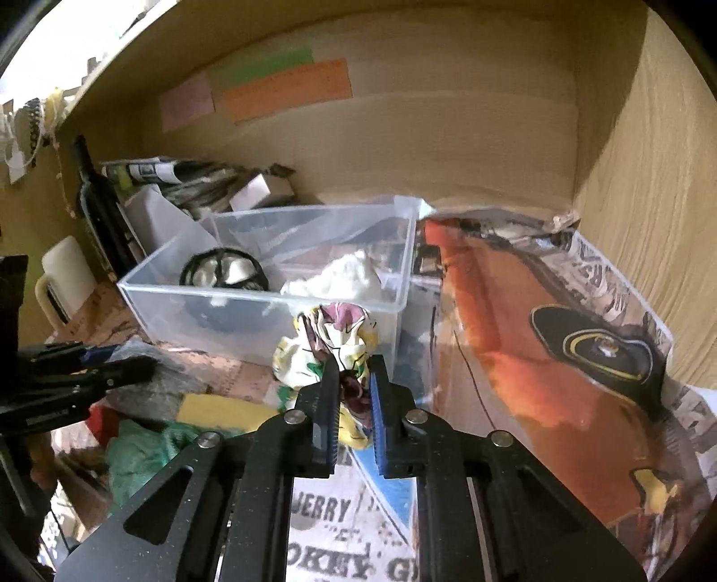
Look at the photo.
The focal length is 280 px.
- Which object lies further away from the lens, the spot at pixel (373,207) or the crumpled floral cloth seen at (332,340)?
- the spot at pixel (373,207)
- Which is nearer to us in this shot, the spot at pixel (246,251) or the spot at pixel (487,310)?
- the spot at pixel (487,310)
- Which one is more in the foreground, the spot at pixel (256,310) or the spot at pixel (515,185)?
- the spot at pixel (256,310)
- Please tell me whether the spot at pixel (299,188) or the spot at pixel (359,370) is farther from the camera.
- the spot at pixel (299,188)
